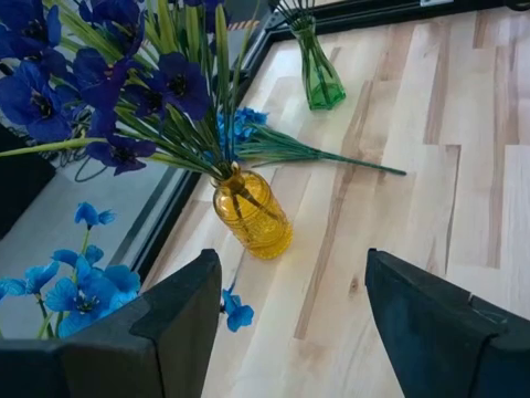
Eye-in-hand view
> Suppose scene points in front of the lens get negative z values. Which object's z is the maximum of the two, the purple flower near (179, 75) or the yellow vase near (251, 213)?
the purple flower
> Sorting objects by depth in ascending order, with depth measured from the camera, which comes first, the purple flower near (179, 75) or the yellow vase near (251, 213)?
the purple flower
> Which side should I shove the purple flower near (179, 75) from, right or left, so it slides out of the frame across the closer side edge?
right
> To move the purple flower near (179, 75) closer to the middle of the picture, which way would it have to go, right or left?
right
